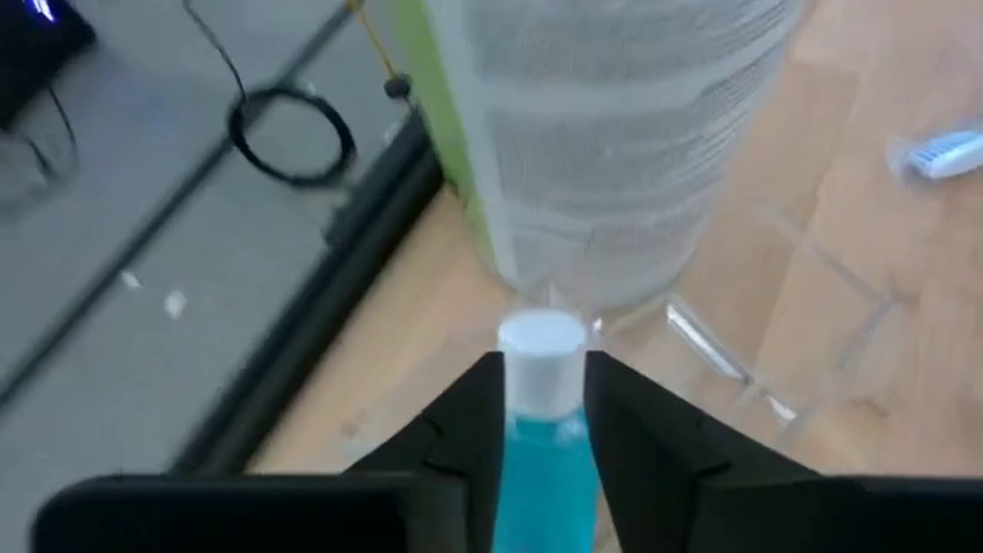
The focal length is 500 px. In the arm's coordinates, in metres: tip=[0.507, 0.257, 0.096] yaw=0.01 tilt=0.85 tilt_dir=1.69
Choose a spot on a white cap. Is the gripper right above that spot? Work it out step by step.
White cap: pixel (541, 341)
Going straight down, the gripper lands at: (542, 374)
Error right in the image ≈ 0.000 m
Error up in the image ≈ 0.008 m
Image right, in the arm's axes = (cos(yaw), sin(yaw)) = (cos(0.01), sin(0.01)) = (1.000, 0.010)
Image up, in the arm's axes = (-sin(yaw), cos(yaw)) = (-0.010, 1.000)
Move = error right × image right + error up × image up = 0.000 × (1.000, 0.010) + 0.008 × (-0.010, 1.000) = (0.000, 0.008) m
Goal = tip + move = (0.507, 0.257) + (0.000, 0.008) = (0.507, 0.265) m
Distance to move = √(0.000² + 0.008²) = 0.008 m
Lined up (within 0.02 m)? 0.008 < 0.02, so yes
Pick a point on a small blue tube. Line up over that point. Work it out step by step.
Small blue tube: pixel (541, 438)
Going straight down, the gripper lands at: (542, 374)
Error right in the image ≈ -0.001 m
Error up in the image ≈ -0.012 m
Image right, in the arm's axes = (cos(yaw), sin(yaw)) = (cos(0.01), sin(0.01)) = (1.000, 0.010)
Image up, in the arm's axes = (-sin(yaw), cos(yaw)) = (-0.010, 1.000)
Move = error right × image right + error up × image up = -0.001 × (1.000, 0.010) + (-0.012) × (-0.010, 1.000) = (-0.001, -0.012) m
Goal = tip + move = (0.507, 0.257) + (-0.001, -0.012) = (0.506, 0.245) m
Distance to move = √((-0.001)² + (-0.012)²) = 0.012 m
Lined up before moving (within 0.02 m)? 0.012 < 0.02, so yes
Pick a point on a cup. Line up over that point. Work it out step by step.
Cup: pixel (753, 346)
Going straight down, the gripper lands at: (542, 374)
Error right in the image ≈ 0.079 m
Error up in the image ≈ 0.034 m
Image right, in the arm's axes = (cos(yaw), sin(yaw)) = (cos(0.01), sin(0.01)) = (1.000, 0.010)
Image up, in the arm's axes = (-sin(yaw), cos(yaw)) = (-0.010, 1.000)
Move = error right × image right + error up × image up = 0.079 × (1.000, 0.010) + 0.034 × (-0.010, 1.000) = (0.079, 0.035) m
Goal = tip + move = (0.507, 0.257) + (0.079, 0.035) = (0.586, 0.292) m
Distance to move = √(0.079² + 0.035²) = 0.086 m
Lined up before moving (within 0.02 m)? 0.086 ≥ 0.02, so no
